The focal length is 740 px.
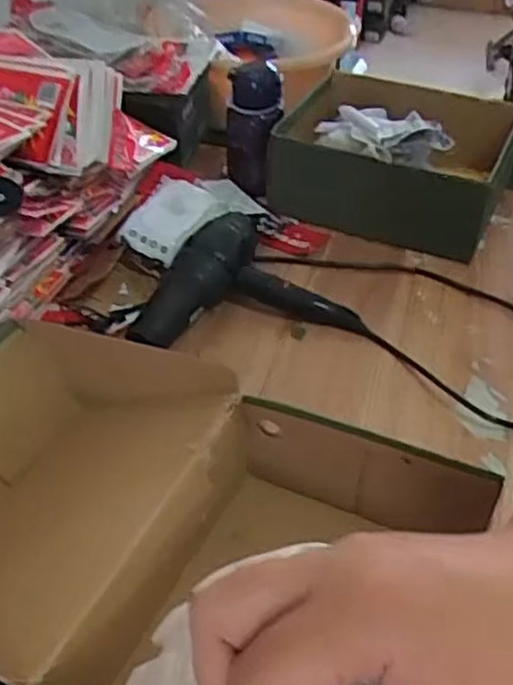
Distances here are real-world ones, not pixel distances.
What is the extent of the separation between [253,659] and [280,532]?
58.1 centimetres

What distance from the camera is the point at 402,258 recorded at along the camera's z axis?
3.494ft

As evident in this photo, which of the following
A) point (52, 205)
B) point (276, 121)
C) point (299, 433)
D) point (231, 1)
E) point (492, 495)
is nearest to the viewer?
point (492, 495)

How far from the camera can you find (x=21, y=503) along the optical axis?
74.8cm

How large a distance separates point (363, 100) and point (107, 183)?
0.415 metres

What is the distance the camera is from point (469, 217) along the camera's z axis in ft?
3.652

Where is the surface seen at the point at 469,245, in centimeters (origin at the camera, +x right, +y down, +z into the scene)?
(33.4, -15.2, 116.1)

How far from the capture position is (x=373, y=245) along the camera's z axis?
1103 millimetres

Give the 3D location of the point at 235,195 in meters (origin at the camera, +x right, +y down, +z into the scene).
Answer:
(-0.031, -0.224, 1.139)

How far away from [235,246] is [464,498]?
1.557 feet

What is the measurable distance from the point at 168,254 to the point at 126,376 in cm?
28.3

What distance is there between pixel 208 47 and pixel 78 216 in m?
0.502

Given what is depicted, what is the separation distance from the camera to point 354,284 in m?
1.010

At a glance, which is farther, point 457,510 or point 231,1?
point 231,1

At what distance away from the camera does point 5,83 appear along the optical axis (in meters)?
0.913

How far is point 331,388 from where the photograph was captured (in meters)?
0.879

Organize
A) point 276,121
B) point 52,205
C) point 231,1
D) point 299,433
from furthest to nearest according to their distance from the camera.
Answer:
point 231,1 → point 276,121 → point 52,205 → point 299,433

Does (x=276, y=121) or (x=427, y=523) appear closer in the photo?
(x=427, y=523)

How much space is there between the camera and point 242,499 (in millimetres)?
768

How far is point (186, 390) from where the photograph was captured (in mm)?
722

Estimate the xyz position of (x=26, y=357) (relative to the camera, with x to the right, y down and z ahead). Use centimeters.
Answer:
(-24.1, 1.6, 77.8)

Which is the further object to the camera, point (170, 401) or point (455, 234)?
point (455, 234)

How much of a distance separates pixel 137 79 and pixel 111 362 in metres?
0.561
